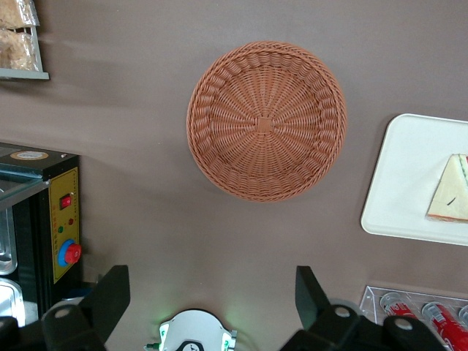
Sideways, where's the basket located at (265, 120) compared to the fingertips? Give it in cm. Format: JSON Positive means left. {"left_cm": -7.3}
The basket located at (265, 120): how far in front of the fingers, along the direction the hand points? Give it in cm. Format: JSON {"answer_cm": 41.5}
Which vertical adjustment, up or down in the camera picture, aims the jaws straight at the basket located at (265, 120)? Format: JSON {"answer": "up"}
